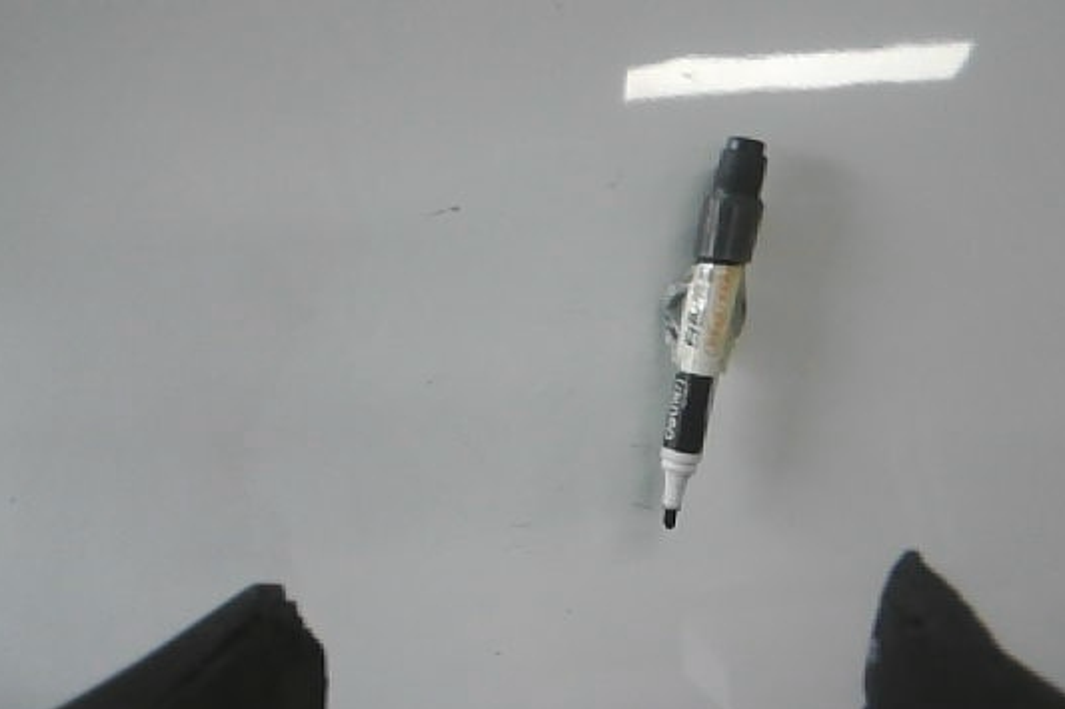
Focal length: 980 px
how wide the marker is? Measure in millimetres. Format: JSON Answer: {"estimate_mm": 19}
How long is the marker physically? Measure in millimetres. Format: JSON Answer: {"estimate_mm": 136}
